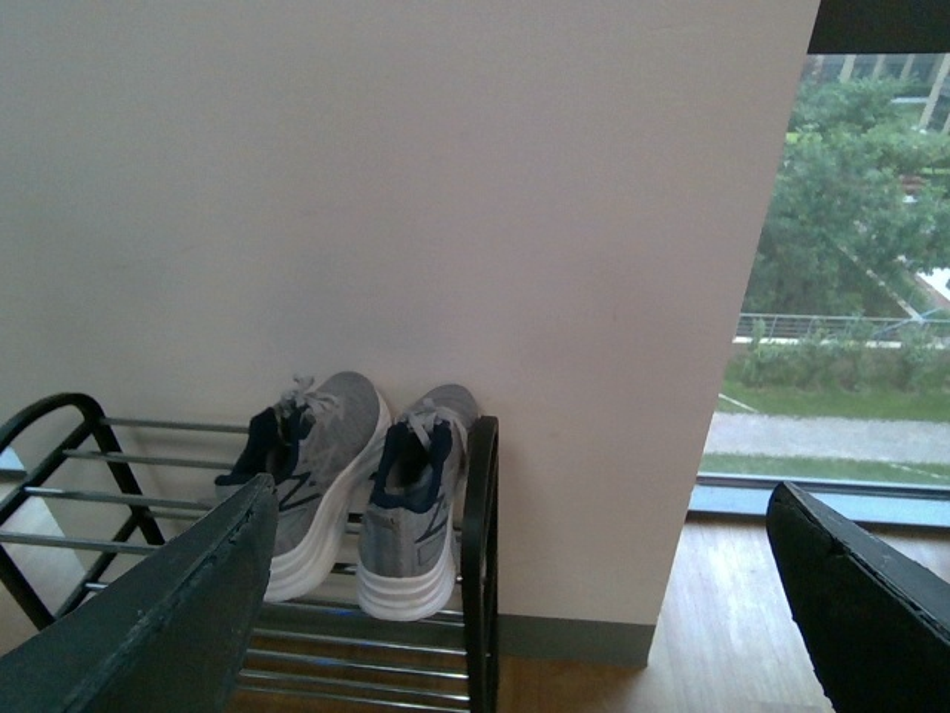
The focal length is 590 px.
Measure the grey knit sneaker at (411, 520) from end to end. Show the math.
Physical span ≈ 22.2 cm
Endpoints: (398, 620), (430, 391)
Span in the image = √((430 − 398)² + (620 − 391)²) = 231 px
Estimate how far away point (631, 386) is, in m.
0.62
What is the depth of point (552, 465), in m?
0.69
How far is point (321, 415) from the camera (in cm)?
54.4
